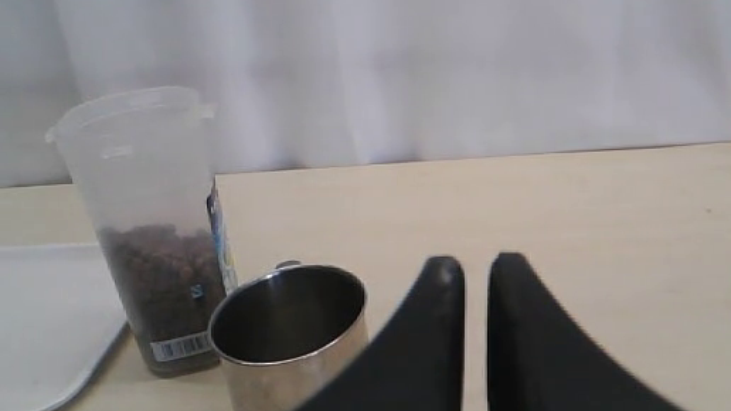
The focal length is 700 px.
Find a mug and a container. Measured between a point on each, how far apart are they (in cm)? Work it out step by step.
Mug: at (285, 333), depth ≈ 42.2 cm
Container: at (133, 152), depth ≈ 38.9 cm
Difference in the image plane ≈ 13.3 cm
Depth difference = 42.2 - 38.9 = 3.3 cm
Straight-line distance = √(difference in the image plane² + depth difference²) = √(13.3² + 3.3²) = 13.7 cm
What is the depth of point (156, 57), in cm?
68.4
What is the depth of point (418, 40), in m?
0.671
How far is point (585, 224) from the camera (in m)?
0.594
